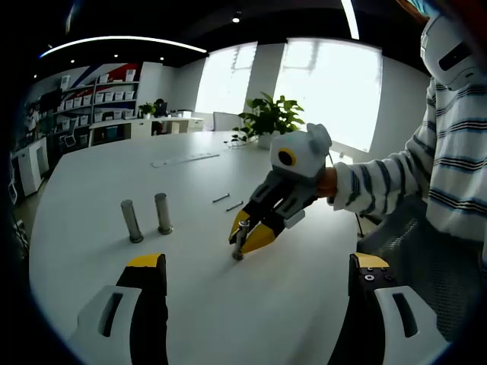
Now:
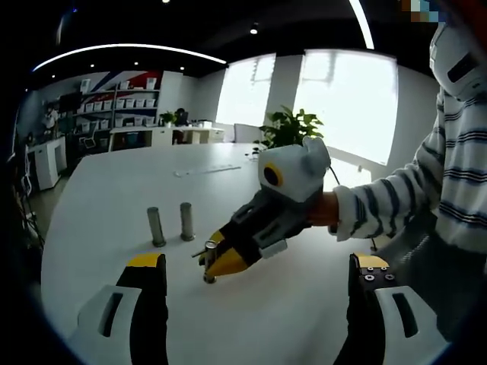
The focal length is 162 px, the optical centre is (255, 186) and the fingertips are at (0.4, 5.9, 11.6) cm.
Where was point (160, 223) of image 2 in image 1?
[135, 217]
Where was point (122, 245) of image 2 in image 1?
[101, 243]
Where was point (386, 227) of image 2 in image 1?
[378, 205]
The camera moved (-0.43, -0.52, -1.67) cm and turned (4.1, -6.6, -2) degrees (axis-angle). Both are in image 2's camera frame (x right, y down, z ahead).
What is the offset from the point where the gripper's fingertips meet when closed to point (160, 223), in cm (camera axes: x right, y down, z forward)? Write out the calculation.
In image 1: (135, 217)
Lens distortion: too large to triangulate
Depth by eye ~ 21.4 cm
Right of the camera ~ -14.6 cm
Down from the camera ~ 5.8 cm
Offset = (right, down, depth) - fingertips = (-14.6, 5.8, 21.4) - (0.4, 5.9, 11.6) = (-15.0, -0.1, 9.8) cm
Would the fingertips close on that exact spot? no
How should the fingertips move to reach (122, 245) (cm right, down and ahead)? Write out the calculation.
In image 1: (101, 243)
Lens distortion: too large to triangulate
Depth by eye ~ 18.8 cm
Right of the camera ~ -22.0 cm
Down from the camera ~ 9.8 cm
Offset = (right, down, depth) - fingertips = (-22.0, 9.8, 18.8) - (0.4, 5.9, 11.6) = (-22.4, 3.9, 7.2) cm
Would the fingertips close on that exact spot? no
